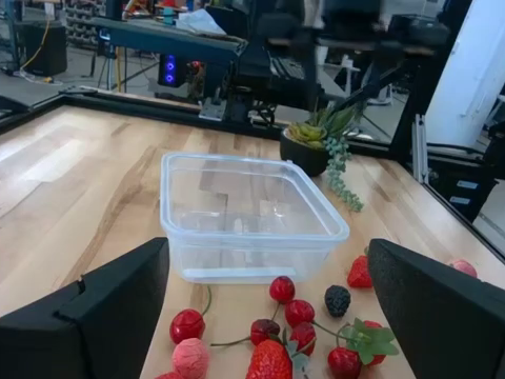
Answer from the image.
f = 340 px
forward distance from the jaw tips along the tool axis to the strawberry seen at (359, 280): 19.7 cm
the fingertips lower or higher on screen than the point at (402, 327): Higher
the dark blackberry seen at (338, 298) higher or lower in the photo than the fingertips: Lower
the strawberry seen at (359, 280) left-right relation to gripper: Right
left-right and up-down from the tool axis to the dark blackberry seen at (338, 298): Right by 7.7 cm; down by 13.6 cm
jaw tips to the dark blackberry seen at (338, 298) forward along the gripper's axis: 15.6 cm
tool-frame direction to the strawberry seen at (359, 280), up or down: Down
